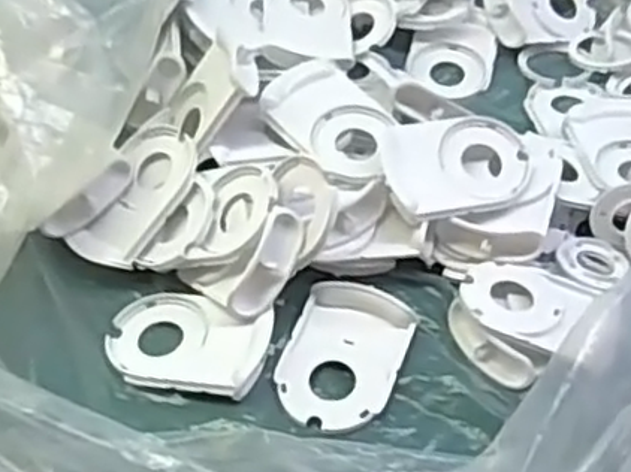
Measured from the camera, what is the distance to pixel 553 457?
0.416m

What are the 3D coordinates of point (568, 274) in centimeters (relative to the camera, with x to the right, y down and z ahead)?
(13.8, 2.1, 51.4)

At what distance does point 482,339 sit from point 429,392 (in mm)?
41

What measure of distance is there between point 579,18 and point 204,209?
334 millimetres

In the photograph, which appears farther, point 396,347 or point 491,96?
point 491,96

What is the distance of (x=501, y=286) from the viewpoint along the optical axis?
501mm

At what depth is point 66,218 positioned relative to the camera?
20.75 inches

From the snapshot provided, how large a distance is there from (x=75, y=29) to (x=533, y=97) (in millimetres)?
296

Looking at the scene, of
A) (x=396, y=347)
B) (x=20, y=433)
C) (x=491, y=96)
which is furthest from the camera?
(x=491, y=96)

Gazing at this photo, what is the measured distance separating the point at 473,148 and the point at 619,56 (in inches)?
6.98

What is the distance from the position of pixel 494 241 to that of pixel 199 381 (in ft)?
0.566

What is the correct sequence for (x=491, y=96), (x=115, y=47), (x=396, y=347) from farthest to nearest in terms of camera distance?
(x=491, y=96)
(x=115, y=47)
(x=396, y=347)

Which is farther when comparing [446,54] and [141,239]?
[446,54]

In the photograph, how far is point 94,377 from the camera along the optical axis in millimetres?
484

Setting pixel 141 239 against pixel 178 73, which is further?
pixel 178 73

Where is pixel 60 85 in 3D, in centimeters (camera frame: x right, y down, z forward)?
(-13.1, -7.7, 50.5)

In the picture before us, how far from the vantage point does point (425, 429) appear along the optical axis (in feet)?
1.530

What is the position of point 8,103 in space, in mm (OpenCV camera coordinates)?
(-148, -64, 476)

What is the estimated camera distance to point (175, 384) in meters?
0.479

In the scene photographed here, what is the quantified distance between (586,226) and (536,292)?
0.231 ft

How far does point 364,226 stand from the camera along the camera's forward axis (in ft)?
1.695

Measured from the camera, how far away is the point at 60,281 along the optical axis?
1.727ft

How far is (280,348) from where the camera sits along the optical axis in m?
0.492
